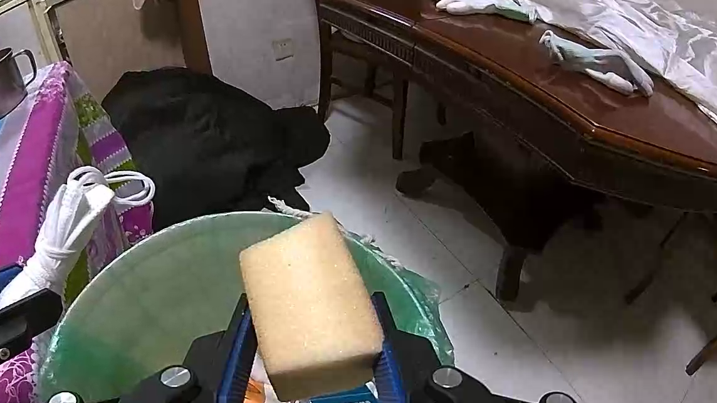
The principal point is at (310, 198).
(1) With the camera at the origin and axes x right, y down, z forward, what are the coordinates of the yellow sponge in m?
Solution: [0.000, 0.026, 0.099]
